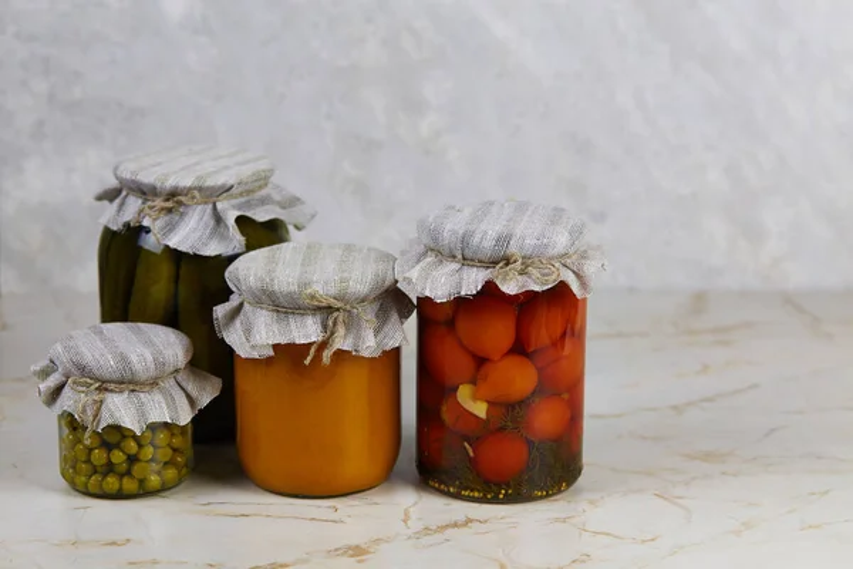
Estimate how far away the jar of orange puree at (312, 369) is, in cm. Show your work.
Edge pixels: (312, 242), (312, 497)
Real span: about 14.7 cm
Apparent span = 497 - 242 = 255 px
Focal length: about 2310 px
Depth = focal length * real span / apparent span = 2310 * 14.7 / 255 = 133.2 cm
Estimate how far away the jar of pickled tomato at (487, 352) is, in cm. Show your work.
Edge pixels: (502, 201), (502, 503)
Real span: about 17.3 cm
Apparent span = 503 - 201 = 302 px
Depth = focal length * real span / apparent span = 2310 * 17.3 / 302 = 132.3 cm
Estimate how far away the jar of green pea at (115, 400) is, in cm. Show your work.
Edge pixels: (37, 390), (221, 390)
Real span: about 10.7 cm
Apparent span = 221 - 37 = 184 px
Depth = focal length * real span / apparent span = 2310 * 10.7 / 184 = 134.3 cm
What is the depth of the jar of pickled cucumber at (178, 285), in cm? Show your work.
Edge pixels: (204, 147), (204, 441)
Real span: about 17.9 cm
Apparent span = 441 - 147 = 294 px
Depth = focal length * real span / apparent span = 2310 * 17.9 / 294 = 140.6 cm
